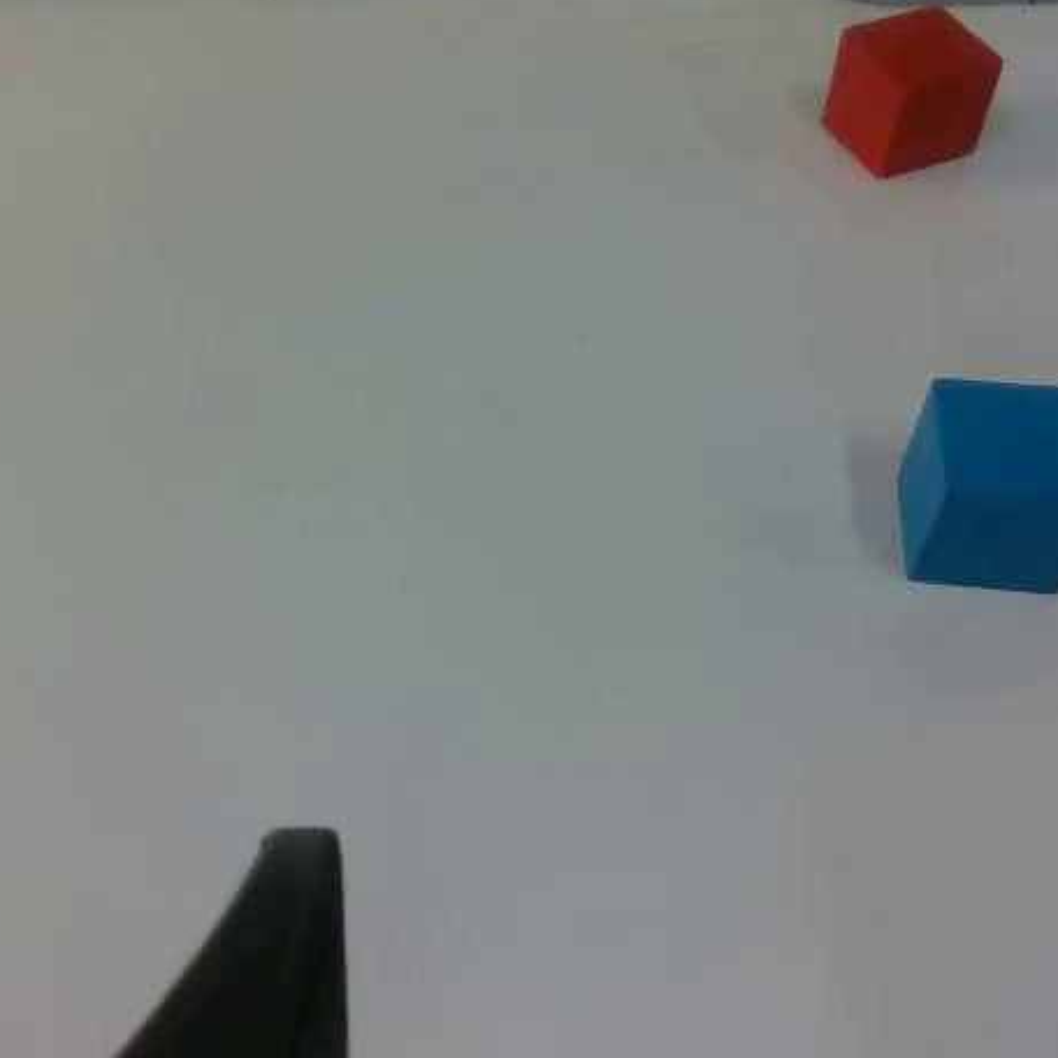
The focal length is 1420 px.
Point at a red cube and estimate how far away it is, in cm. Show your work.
Position in the image: (912, 84)
Edges: (893, 18), (931, 164)
Apparent size = sqrt((931 - 893)^2 + (164 - 18)^2) = 151 px
Real size ≈ 6.4 cm
Distance from the camera = focal length * real size / apparent size = 1420 * 6.4 / 151 = 60.2 cm
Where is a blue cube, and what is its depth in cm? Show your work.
Position in the image: (1001, 467)
Edges: (995, 589), (1010, 383)
Apparent size = sqrt((1010 - 995)^2 + (589 - 383)^2) = 207 px
Real size ≈ 6.8 cm
Distance from the camera = focal length * real size / apparent size = 1420 * 6.8 / 207 = 46.6 cm
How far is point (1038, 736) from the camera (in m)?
0.45
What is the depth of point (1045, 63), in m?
0.68
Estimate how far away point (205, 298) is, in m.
0.59
